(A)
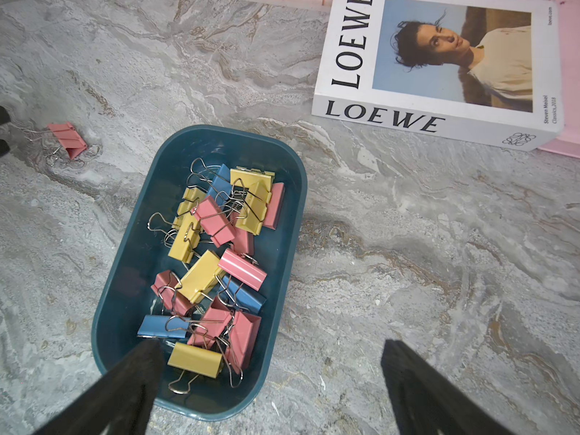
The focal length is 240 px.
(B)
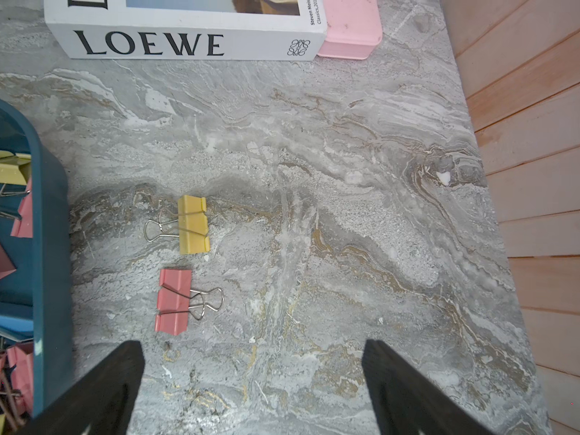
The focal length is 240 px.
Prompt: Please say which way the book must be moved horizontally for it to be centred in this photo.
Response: right

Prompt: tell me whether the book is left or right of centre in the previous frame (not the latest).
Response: right

